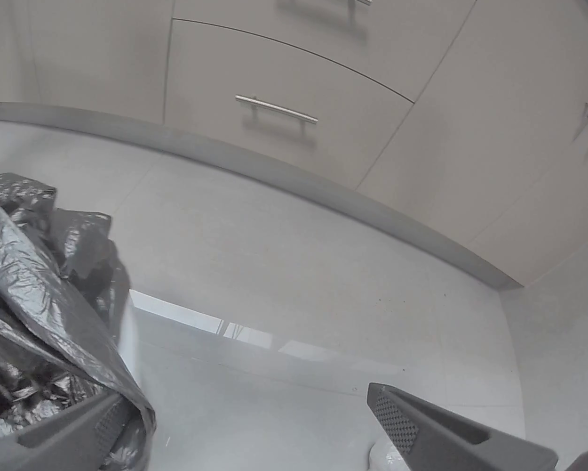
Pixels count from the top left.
(1) What's the depth of the spot at (232, 138) in this frame, in millimeters?
Solution: 492
(2) How far into the scene is the spot at (186, 461), counting from the camera, in millimeters?
Solution: 217
(3) From the camera, how far is the spot at (373, 135), in millimeters?
Solution: 466
(4) Please report the distance between the lens and the spot at (452, 150). Answer in millimeters.
Solution: 458
(5) Which is further into the scene, the spot at (463, 199) or the spot at (280, 385)?
Solution: spot at (463, 199)
(6) I'm wondering how far the spot at (186, 461) is from the spot at (373, 135). Answer in millimeters.
Solution: 621
(7) How far off is the spot at (438, 174) from whoever took this picture, in millimeters?
Solution: 502
(8) Using depth, how far is the spot at (452, 150) from the spot at (280, 385), in millimeters?
Solution: 546
